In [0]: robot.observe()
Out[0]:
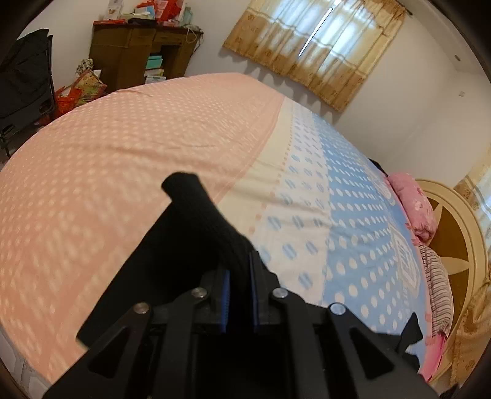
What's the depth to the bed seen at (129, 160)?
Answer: 21.9 cm
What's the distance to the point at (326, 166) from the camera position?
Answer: 56.4 cm
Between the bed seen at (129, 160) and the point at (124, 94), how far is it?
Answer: 24.1 cm
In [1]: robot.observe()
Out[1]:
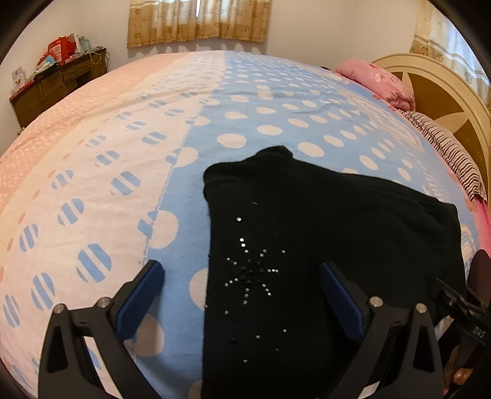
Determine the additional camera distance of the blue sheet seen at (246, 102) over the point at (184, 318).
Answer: 18.0 cm
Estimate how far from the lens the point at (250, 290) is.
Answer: 10.2 cm
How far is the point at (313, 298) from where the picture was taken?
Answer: 9.9 cm
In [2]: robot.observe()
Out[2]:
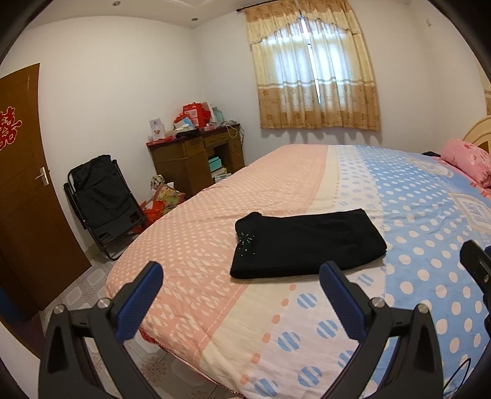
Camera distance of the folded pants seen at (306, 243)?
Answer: 32.0 cm
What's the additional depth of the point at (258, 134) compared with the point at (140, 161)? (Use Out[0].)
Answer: 23.1 cm
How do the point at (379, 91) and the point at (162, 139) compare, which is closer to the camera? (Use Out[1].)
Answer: The point at (162, 139)
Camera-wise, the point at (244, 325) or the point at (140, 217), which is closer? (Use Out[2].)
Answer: The point at (244, 325)
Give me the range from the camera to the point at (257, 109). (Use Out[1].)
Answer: 25.5 cm
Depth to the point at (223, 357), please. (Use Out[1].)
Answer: 7.7 cm
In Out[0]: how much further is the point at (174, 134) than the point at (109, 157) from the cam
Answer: 9.2 cm
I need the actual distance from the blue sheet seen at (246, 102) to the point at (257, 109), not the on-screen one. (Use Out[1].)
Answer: 3.4 cm
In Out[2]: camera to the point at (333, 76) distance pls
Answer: 156.5 cm
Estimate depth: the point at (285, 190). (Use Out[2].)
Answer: 58.4 cm
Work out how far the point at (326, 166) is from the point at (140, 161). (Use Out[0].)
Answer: 54.7 cm
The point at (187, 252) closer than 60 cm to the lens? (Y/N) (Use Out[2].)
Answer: Y
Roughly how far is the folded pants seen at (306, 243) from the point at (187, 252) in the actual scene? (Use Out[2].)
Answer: 22.8 cm
